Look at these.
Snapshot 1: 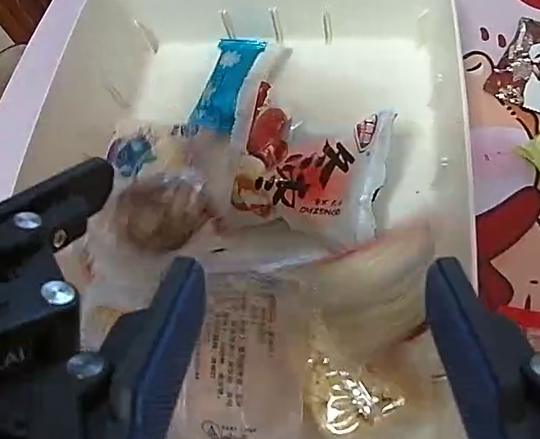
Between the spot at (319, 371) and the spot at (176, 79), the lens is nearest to the spot at (319, 371).
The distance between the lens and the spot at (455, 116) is nine inches.
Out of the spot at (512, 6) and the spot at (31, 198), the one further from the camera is the spot at (512, 6).
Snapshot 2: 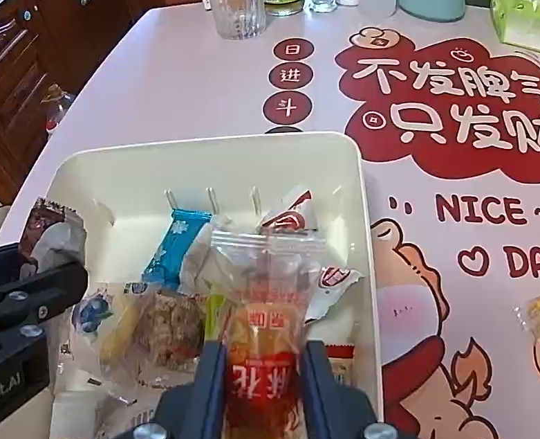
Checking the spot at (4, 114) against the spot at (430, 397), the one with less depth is the spot at (430, 397).
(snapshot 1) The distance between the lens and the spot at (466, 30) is thirteen inches.
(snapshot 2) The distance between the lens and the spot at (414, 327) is twelve inches.
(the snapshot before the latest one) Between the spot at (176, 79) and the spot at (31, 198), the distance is ten inches.
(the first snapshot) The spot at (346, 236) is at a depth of ten inches.
